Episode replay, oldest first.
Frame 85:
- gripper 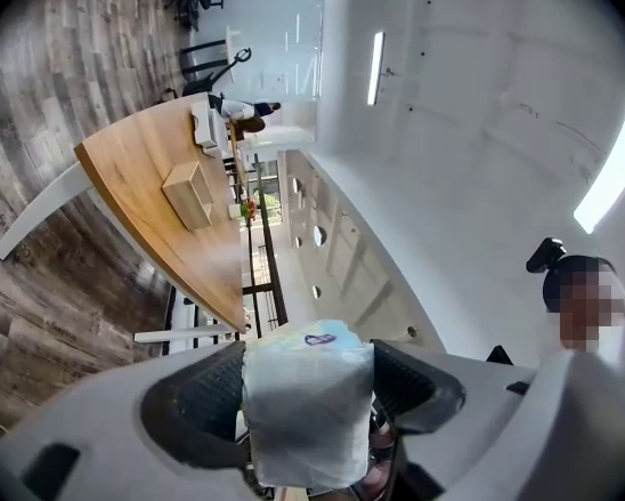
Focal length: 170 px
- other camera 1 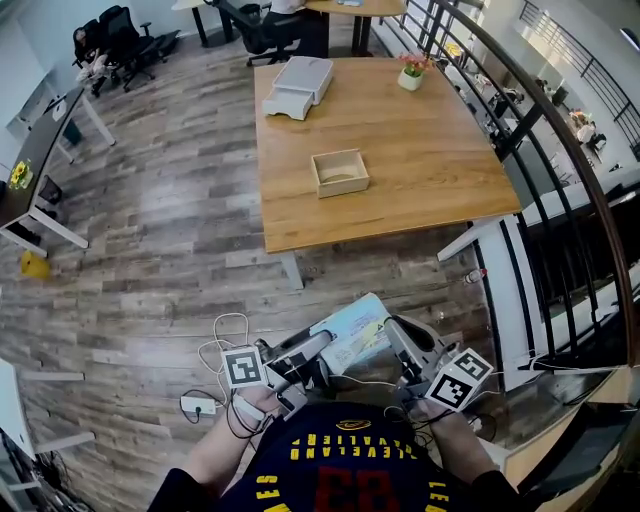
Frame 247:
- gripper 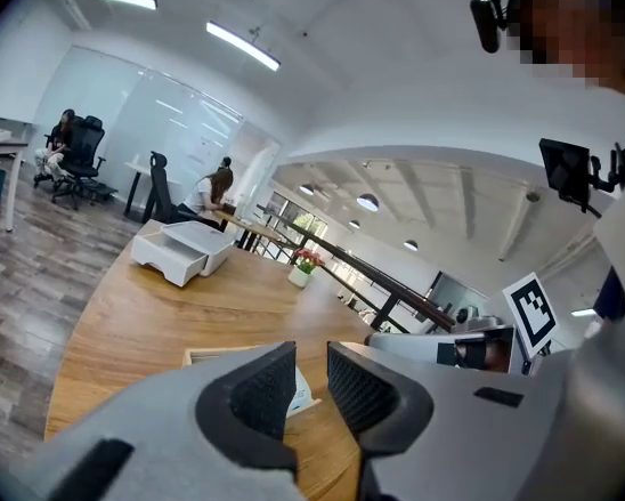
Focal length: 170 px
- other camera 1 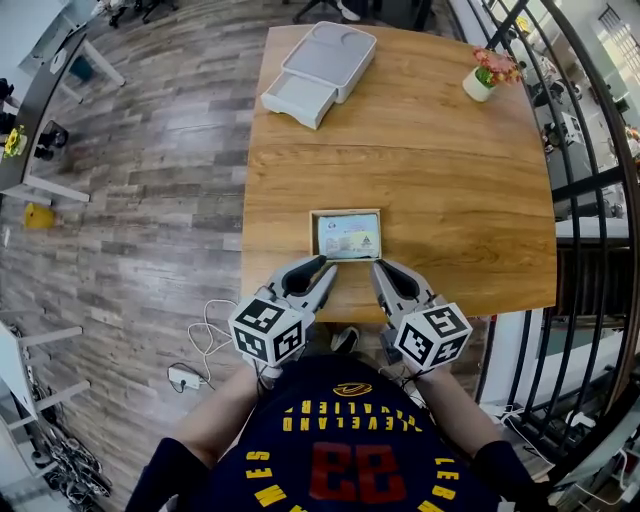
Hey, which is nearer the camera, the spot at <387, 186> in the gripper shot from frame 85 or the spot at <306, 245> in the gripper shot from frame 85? the spot at <387, 186> in the gripper shot from frame 85
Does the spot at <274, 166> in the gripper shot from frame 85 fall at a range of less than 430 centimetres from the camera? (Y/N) N
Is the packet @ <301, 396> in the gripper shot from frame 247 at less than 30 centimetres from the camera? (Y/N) Y
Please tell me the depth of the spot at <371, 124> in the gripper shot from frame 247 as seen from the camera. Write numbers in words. one hundred eighty-three centimetres
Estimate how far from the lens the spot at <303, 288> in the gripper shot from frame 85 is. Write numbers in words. six hundred fifty-five centimetres
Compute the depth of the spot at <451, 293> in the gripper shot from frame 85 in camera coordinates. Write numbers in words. one hundred fifty-eight centimetres
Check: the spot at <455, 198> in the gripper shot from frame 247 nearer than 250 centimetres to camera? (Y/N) N
